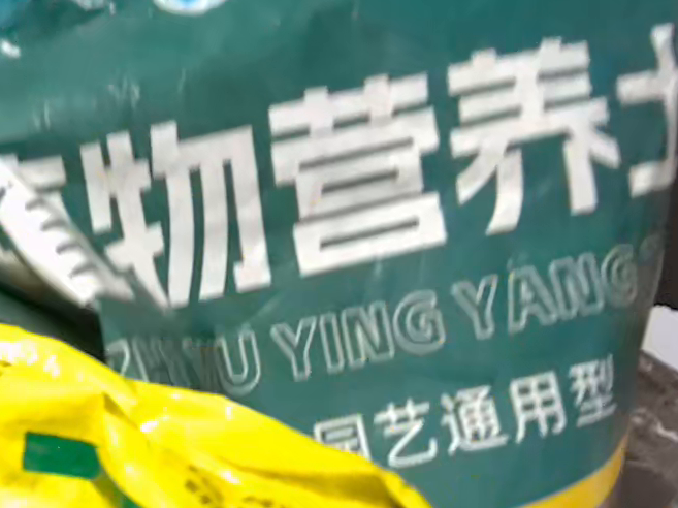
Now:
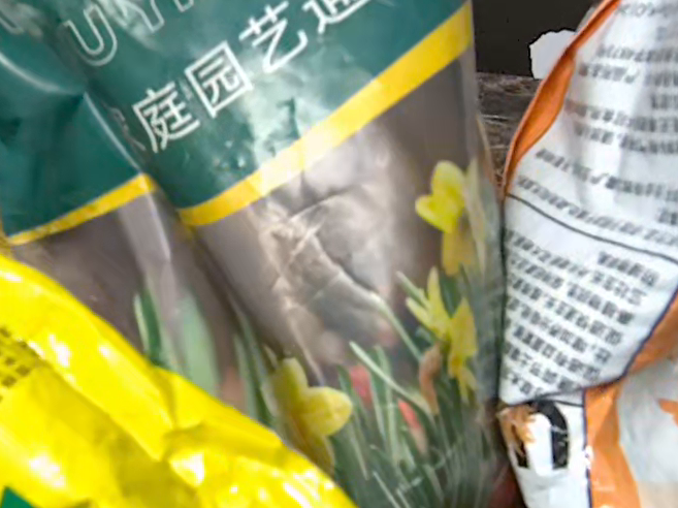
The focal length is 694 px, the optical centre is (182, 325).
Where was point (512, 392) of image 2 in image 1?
out of view
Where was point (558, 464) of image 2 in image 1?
out of view
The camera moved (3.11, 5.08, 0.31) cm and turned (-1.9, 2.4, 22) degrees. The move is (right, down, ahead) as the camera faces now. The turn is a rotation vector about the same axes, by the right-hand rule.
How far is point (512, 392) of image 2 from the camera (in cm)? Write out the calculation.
Match in image 1: out of view, so can't triangulate
Depth by eye ≈ 14.2 cm
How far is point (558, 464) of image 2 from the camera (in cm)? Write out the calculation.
Match in image 1: out of view, so can't triangulate
Depth by eye ≈ 13.5 cm
